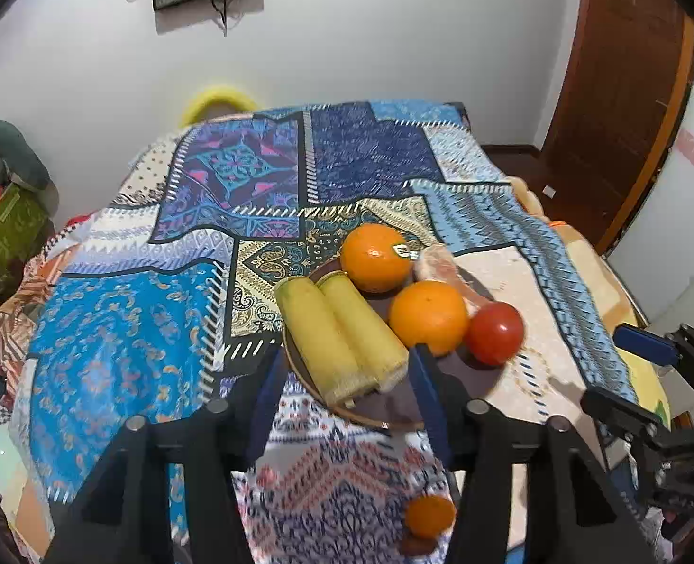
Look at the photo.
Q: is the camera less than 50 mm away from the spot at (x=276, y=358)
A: no
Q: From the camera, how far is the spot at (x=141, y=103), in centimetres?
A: approximately 78.7 cm
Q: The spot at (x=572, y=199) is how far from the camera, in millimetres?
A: approximately 1478 mm
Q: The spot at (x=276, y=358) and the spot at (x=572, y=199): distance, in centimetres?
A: approximately 215.1 cm
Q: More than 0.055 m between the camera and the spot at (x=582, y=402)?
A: yes
